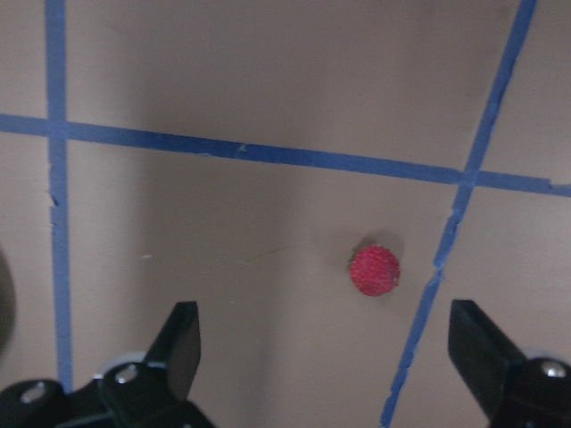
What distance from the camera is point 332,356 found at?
0.972 feet

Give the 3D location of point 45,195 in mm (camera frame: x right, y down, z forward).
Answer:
(-140, -10, 236)

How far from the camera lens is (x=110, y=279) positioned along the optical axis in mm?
259

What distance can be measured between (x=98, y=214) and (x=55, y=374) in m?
0.125

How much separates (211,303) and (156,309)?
0.035 metres

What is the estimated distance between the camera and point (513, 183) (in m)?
0.257

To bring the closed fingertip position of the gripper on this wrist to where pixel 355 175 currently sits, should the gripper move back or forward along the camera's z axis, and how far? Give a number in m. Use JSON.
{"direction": "forward", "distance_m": 0.087}

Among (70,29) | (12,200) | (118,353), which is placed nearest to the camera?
(70,29)

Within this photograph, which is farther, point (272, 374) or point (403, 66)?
point (272, 374)

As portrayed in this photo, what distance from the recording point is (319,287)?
27.4 cm

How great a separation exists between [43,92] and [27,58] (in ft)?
0.056

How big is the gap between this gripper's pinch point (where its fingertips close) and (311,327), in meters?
0.132

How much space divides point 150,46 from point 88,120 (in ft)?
0.171

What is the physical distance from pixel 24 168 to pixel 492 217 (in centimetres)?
27.8

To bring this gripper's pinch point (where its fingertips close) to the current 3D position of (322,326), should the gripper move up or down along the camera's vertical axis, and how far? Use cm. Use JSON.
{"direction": "down", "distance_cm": 3.9}

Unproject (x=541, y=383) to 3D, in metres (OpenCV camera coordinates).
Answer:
(0.057, 0.039, 0.095)

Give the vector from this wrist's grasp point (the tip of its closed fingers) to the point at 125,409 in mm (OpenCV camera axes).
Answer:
(-46, 2, -73)

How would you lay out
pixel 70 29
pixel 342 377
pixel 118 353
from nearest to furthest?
pixel 70 29 → pixel 118 353 → pixel 342 377

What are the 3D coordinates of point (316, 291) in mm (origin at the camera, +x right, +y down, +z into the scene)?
(16, 52, 275)

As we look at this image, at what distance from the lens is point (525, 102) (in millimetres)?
239

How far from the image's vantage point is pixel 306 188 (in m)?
0.247

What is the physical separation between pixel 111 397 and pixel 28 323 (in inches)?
8.62

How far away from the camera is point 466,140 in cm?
24.4

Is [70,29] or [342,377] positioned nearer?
[70,29]

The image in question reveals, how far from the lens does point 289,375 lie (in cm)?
30.0

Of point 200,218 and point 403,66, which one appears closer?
point 403,66

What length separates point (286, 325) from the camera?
28.3cm
